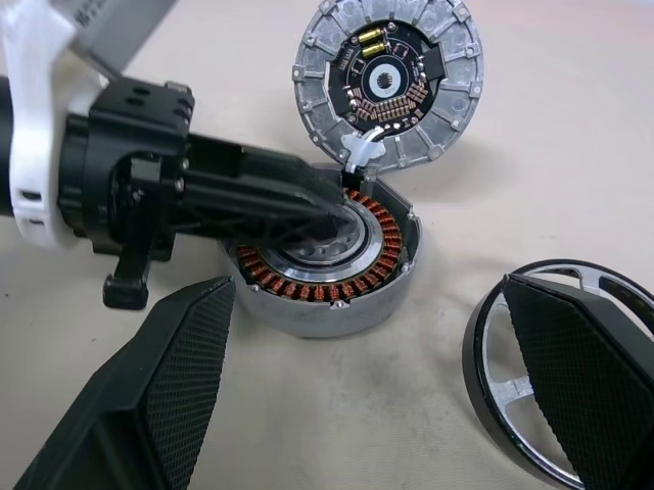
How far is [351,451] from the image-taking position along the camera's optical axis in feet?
0.467

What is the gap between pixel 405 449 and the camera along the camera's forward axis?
0.471 feet

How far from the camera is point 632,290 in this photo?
0.510ft

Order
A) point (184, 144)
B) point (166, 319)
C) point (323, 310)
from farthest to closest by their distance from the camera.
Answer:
point (323, 310)
point (184, 144)
point (166, 319)

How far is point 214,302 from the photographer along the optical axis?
86 mm

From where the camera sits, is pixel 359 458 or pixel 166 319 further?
pixel 359 458

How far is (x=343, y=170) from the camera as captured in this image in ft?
0.693

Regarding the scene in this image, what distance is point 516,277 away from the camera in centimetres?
9.7

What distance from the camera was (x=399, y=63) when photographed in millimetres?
195

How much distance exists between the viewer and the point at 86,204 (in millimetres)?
119

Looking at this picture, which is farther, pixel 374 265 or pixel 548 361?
pixel 374 265

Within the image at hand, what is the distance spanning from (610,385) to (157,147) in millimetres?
124

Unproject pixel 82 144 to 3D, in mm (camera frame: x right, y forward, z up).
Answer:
(-70, 116, 29)

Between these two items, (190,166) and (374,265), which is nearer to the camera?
(190,166)

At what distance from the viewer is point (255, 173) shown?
0.140m

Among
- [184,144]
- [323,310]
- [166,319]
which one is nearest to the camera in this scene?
[166,319]

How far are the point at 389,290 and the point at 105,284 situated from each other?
99 mm

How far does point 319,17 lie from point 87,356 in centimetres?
18.3

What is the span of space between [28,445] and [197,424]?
4.29 inches

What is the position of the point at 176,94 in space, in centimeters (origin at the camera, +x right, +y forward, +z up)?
(-5.3, 14.6, 5.5)

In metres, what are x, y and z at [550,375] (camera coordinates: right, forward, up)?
(0.046, 0.081, -0.026)

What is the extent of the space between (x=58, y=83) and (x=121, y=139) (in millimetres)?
20
